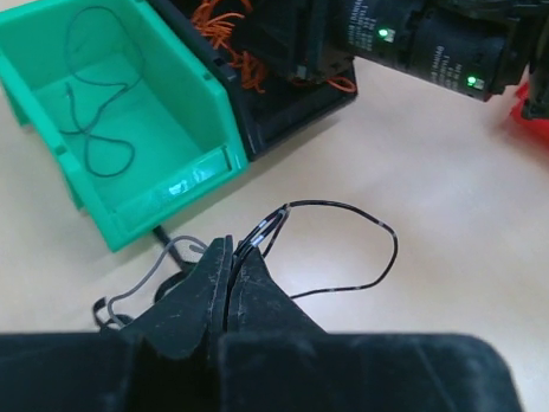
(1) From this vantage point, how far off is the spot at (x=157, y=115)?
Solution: Around 15.3 inches
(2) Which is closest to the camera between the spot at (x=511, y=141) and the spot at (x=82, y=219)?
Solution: The spot at (x=82, y=219)
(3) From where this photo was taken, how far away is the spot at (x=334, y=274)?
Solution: Around 14.1 inches
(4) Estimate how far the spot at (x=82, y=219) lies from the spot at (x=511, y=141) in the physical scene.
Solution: Around 15.2 inches
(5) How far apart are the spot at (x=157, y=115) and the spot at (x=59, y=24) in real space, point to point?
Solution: Around 4.0 inches
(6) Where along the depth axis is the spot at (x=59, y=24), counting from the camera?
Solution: Around 13.3 inches
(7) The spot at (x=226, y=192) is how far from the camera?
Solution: Around 14.6 inches
